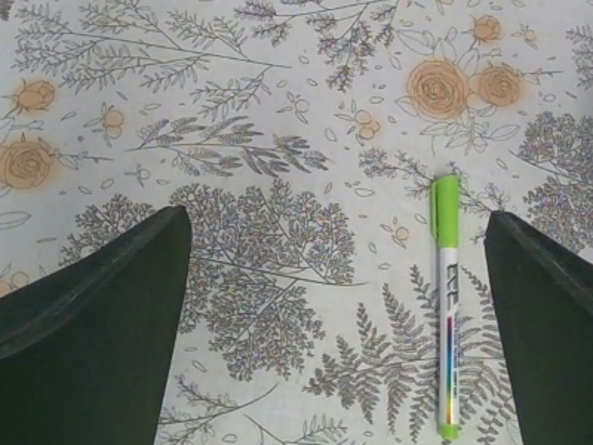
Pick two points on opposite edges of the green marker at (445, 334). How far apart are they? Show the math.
True span ≈ 13.9 cm
Endpoints: (445, 177), (445, 438)
Span in pixels = 438 - 177 = 261 px
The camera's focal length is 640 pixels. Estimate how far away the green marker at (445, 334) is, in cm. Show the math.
Depth = focal length × true span / span in pixels = 640 × 13.9 / 261 = 34.1 cm
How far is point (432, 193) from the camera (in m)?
0.374
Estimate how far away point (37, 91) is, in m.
0.354
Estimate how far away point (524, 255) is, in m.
0.120
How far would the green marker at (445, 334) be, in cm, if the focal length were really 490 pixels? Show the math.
Depth = focal length × true span / span in pixels = 490 × 13.9 / 261 = 26.1 cm
